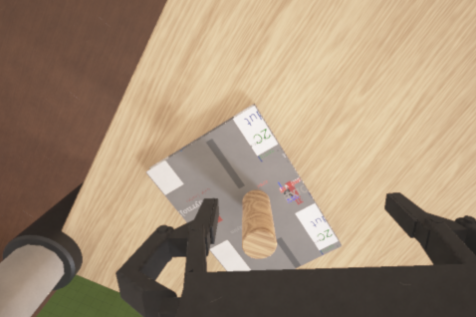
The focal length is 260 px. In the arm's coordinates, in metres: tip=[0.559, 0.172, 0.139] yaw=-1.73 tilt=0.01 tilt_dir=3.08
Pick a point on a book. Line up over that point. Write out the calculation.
Book: pixel (237, 172)
Where the gripper would land: (273, 125)
Gap right in the image ≈ -0.043 m
Gap up in the image ≈ -0.052 m
Image right, in the arm's axes = (cos(yaw), sin(yaw)) = (cos(-1.73), sin(-1.73)) = (-0.159, -0.987)
Image up, in the arm's axes = (-sin(yaw), cos(yaw)) = (0.987, -0.159)
Move = gap right × image right + gap up × image up = -0.043 × (-0.159, -0.987) + (-0.052) × (0.987, -0.159) = (-0.044, 0.051) m
New position = tip + move = (0.559, 0.172) + (-0.044, 0.051) = (0.515, 0.223) m
Distance to move = √((-0.044)² + 0.051²) = 0.067 m
Lined up before the move (within 0.02 m)? 0.067 ≥ 0.02, so no
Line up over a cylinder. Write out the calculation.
Cylinder: pixel (257, 225)
Where the gripper would land: (273, 125)
Gap right in the image ≈ -0.024 m
Gap up in the image ≈ -0.074 m
Image right, in the arm's axes = (cos(yaw), sin(yaw)) = (cos(-1.73), sin(-1.73)) = (-0.159, -0.987)
Image up, in the arm's axes = (-sin(yaw), cos(yaw)) = (0.987, -0.159)
Move = gap right × image right + gap up × image up = -0.024 × (-0.159, -0.987) + (-0.074) × (0.987, -0.159) = (-0.069, 0.035) m
New position = tip + move = (0.559, 0.172) + (-0.069, 0.035) = (0.490, 0.207) m
Distance to move = √((-0.069)² + 0.035²) = 0.077 m
Lined up before the move (within 0.02 m)? 0.077 ≥ 0.02, so no
